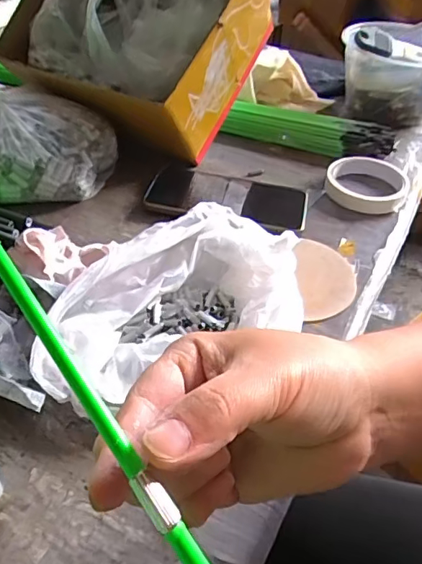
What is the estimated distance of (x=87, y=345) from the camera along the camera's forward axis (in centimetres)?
33.6

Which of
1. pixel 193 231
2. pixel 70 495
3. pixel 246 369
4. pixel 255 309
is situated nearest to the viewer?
pixel 246 369

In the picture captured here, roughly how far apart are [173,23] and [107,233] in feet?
0.75

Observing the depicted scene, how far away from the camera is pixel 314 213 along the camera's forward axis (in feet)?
1.67

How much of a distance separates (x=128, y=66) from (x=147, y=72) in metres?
0.02

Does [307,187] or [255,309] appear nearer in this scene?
[255,309]

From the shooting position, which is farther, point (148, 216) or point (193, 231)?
point (148, 216)

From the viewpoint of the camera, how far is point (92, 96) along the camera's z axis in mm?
521

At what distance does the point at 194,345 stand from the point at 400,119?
0.56m

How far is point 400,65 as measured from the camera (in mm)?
597

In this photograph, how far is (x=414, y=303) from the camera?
4.849 feet

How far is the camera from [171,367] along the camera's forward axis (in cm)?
19.4

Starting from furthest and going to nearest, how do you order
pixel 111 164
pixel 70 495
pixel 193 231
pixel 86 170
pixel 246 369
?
pixel 111 164, pixel 86 170, pixel 193 231, pixel 70 495, pixel 246 369

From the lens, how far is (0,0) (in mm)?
834

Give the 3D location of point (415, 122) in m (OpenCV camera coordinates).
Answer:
(0.268, -0.209, 0.646)

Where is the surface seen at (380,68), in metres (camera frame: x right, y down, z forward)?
(0.210, -0.265, 0.613)

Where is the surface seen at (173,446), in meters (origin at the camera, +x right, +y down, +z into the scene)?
(-0.011, 0.048, 0.145)

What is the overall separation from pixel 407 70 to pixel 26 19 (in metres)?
0.44

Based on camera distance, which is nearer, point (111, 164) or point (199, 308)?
point (199, 308)

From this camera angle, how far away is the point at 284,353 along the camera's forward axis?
0.618 ft

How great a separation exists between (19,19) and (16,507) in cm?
48.4

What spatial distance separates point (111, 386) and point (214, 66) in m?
0.33

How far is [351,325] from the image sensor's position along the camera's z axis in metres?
0.41
